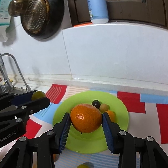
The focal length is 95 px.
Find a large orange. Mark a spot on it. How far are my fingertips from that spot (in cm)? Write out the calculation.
Where the fingertips would meet: pixel (87, 115), depth ≈ 12.9 cm
Large orange: pixel (86, 118), depth ≈ 10.4 cm
Ahead = object depth - fingertip depth = 10.4 - 12.9 = -2.5 cm
Right of the fingertips ≈ -0.1 cm
Down from the fingertips ≈ -0.4 cm
Distance = √(ahead² + right² + down²) = √((-2.5)² + (-0.1)² + (-0.4)²) = 2.5 cm
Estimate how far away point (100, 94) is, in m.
0.33
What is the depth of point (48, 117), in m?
0.30
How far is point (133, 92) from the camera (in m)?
0.31
